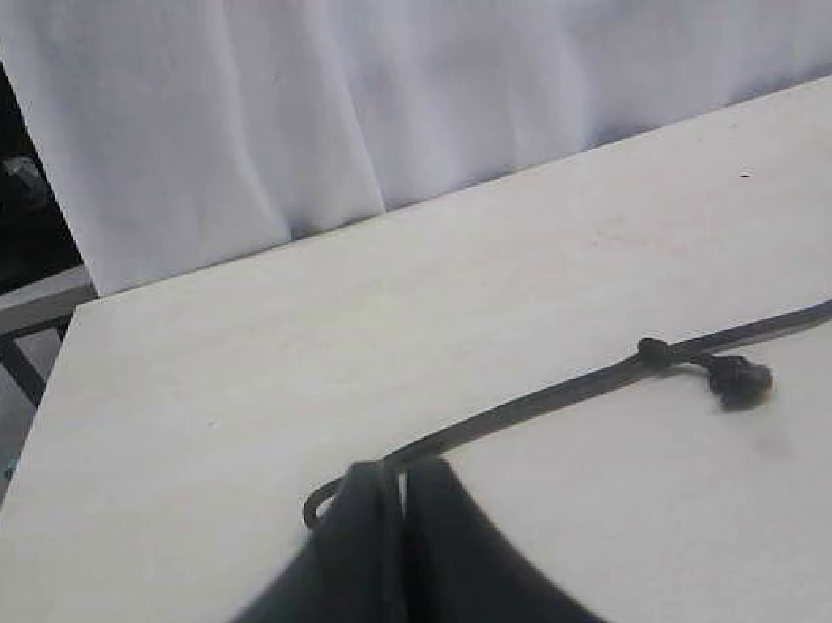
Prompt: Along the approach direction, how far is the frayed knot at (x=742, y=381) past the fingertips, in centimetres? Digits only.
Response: 26.0

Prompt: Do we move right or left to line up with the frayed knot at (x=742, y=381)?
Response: right

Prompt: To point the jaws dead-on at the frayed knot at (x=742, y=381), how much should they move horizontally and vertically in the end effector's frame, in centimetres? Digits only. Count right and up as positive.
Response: 17.2, -8.3

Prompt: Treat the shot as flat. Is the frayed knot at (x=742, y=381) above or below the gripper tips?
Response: above

